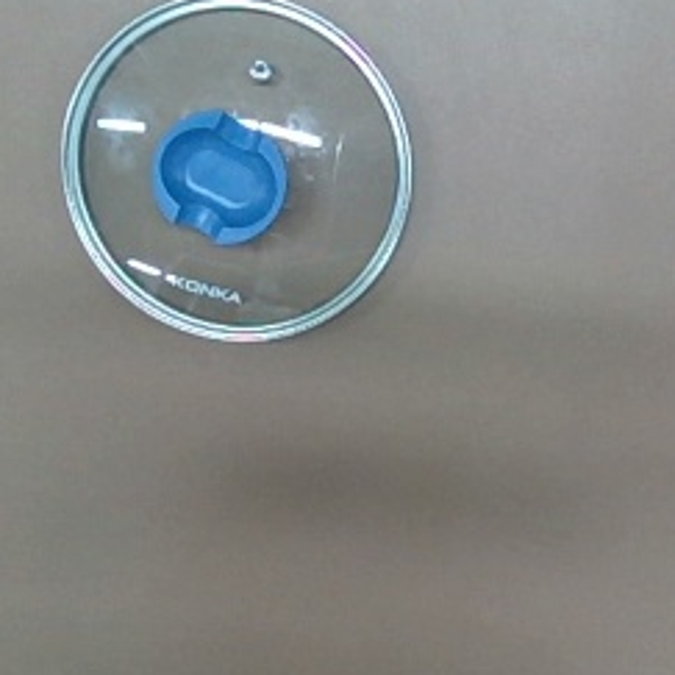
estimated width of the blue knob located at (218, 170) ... 6.3 centimeters
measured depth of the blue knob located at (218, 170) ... 50.8 centimeters
